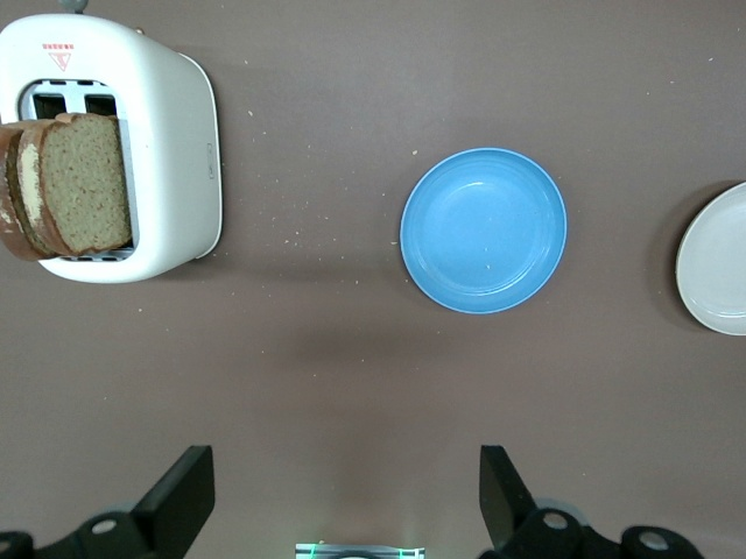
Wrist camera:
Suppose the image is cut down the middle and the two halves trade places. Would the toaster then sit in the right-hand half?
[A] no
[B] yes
[B] yes
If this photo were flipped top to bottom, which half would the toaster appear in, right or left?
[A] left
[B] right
[A] left
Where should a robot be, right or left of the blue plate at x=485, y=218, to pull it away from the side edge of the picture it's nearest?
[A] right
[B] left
[B] left
